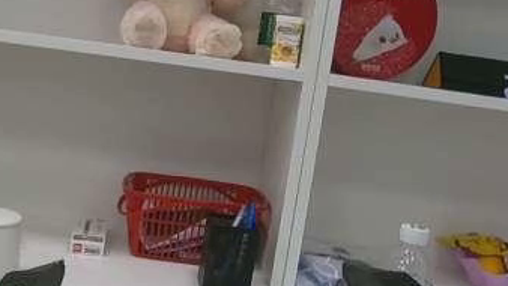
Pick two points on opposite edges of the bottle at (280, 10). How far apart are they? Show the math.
Physical size ≈ 5.9 cm
Endpoints: (263, 6), (298, 14)
Apparent size = √((298 - 263)² + (14 - 6)²) = 36 px
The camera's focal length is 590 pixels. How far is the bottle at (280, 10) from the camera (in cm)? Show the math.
Depth = focal length × physical size / apparent size = 590 × 5.9 / 36 = 96.7 cm
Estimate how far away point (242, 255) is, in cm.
86.6
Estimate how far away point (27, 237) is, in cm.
102.1
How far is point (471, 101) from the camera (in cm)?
91.1
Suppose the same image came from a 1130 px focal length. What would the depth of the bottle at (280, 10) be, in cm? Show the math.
Depth = focal length × physical size / apparent size = 1130 × 5.9 / 36 = 185.2 cm
